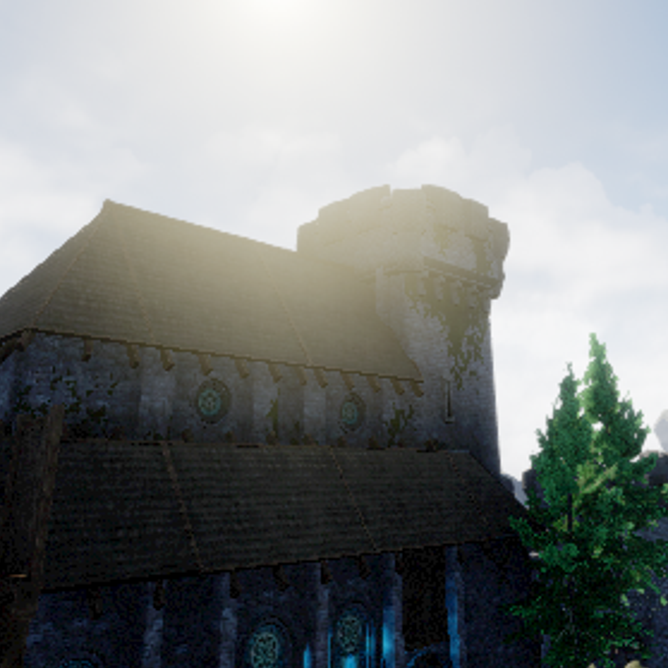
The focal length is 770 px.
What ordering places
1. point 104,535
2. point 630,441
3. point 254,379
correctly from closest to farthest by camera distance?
point 104,535
point 254,379
point 630,441

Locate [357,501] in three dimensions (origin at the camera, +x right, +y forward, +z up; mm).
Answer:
(982, 25760, -5104)

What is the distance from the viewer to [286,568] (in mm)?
23045

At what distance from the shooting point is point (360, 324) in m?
32.2

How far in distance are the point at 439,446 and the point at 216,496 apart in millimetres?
11981

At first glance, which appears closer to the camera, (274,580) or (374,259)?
(274,580)

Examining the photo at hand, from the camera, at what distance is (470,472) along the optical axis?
3077 cm

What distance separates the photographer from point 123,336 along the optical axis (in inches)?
932

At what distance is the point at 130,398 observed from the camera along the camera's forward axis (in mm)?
24076

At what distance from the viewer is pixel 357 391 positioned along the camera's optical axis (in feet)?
98.8

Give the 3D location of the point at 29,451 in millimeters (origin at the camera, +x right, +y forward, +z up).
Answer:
(-4070, 12183, -1494)

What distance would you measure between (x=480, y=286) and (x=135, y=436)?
17978 millimetres

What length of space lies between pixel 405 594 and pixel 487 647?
4.53 meters

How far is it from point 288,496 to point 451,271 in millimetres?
14405

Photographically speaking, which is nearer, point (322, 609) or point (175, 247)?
point (322, 609)

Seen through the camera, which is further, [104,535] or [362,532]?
[362,532]

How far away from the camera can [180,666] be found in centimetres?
2066

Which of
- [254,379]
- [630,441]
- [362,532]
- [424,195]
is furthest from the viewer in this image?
[424,195]

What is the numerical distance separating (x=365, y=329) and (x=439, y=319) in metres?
3.97

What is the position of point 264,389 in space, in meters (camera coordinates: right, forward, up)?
(-2.07, 27.04, -1.66)

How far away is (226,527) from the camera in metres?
22.1

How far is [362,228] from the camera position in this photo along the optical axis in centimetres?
3481

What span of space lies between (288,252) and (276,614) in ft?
48.6
